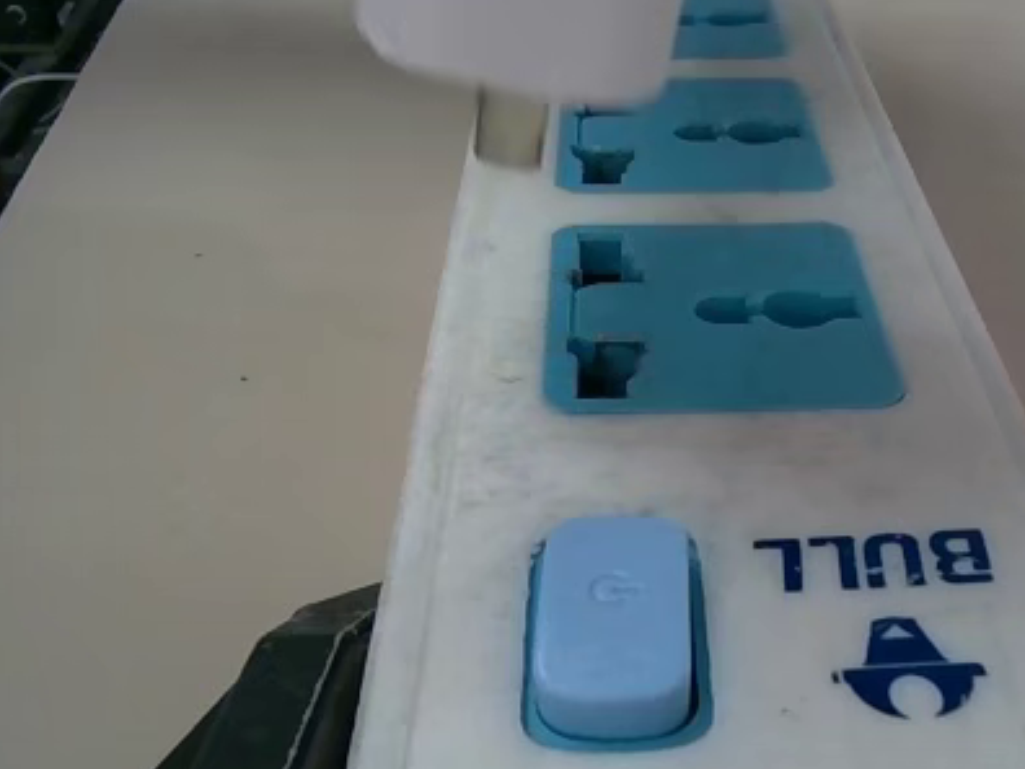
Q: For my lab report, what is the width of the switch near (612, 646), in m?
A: 0.010m
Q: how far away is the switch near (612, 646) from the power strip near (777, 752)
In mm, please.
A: 12mm
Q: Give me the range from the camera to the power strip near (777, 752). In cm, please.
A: 6.4cm
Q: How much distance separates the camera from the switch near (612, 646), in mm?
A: 66mm
